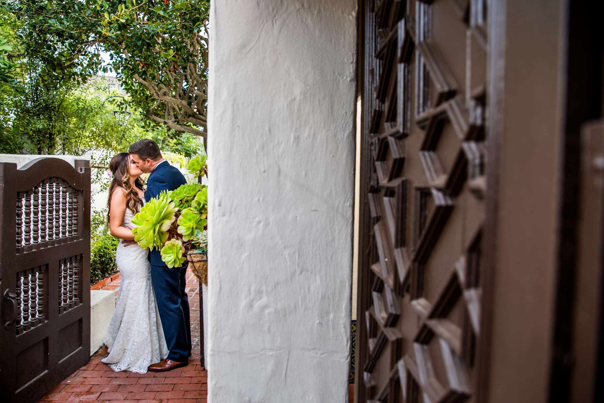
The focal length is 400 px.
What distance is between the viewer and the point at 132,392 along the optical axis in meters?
3.57

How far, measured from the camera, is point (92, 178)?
25.9 ft

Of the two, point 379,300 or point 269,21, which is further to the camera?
point 269,21

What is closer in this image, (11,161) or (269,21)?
(269,21)

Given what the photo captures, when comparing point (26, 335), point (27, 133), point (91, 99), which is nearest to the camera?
point (26, 335)

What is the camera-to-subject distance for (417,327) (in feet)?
3.40

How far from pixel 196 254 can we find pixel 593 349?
217 cm

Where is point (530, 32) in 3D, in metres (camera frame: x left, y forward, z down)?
(-0.32, 0.55, -0.24)

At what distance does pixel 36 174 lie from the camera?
3332 mm

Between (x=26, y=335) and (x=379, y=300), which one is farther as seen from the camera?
(x=26, y=335)

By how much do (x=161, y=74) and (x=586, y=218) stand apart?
5808 mm

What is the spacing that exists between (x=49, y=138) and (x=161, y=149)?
10.2m

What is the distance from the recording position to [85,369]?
4012mm

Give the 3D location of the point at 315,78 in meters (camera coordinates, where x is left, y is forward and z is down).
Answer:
(-0.06, 1.82, -0.56)

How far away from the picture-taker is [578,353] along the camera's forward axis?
0.46 metres

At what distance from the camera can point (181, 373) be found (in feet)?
13.0

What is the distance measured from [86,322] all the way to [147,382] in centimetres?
96

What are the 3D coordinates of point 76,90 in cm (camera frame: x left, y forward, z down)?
(497, 874, -246)

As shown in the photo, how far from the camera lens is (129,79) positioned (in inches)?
219

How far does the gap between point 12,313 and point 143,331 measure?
1259mm

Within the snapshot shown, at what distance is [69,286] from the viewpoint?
12.6ft

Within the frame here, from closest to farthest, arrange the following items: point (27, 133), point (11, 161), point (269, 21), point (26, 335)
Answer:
point (269, 21)
point (26, 335)
point (11, 161)
point (27, 133)

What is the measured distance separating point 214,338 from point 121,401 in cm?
227
